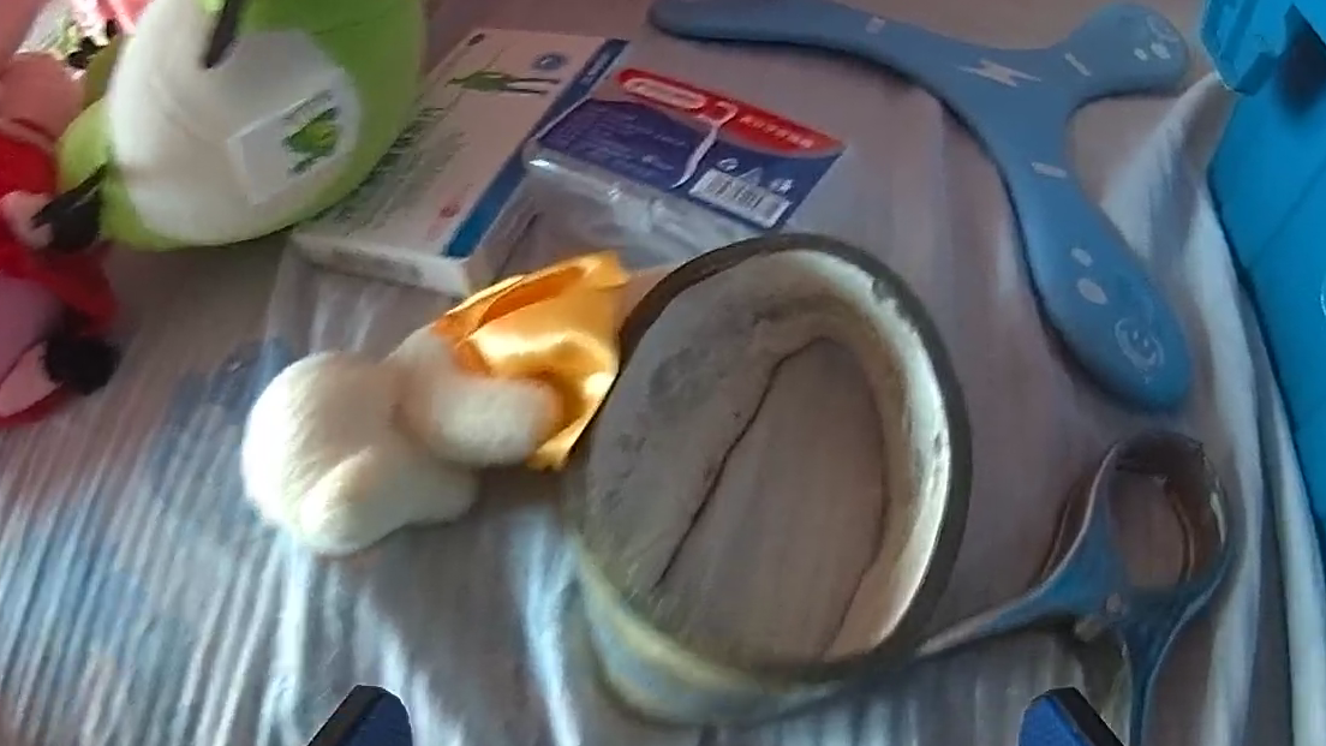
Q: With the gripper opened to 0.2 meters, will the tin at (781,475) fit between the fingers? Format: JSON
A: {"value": true}
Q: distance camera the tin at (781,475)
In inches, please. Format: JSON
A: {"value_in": 6.4}
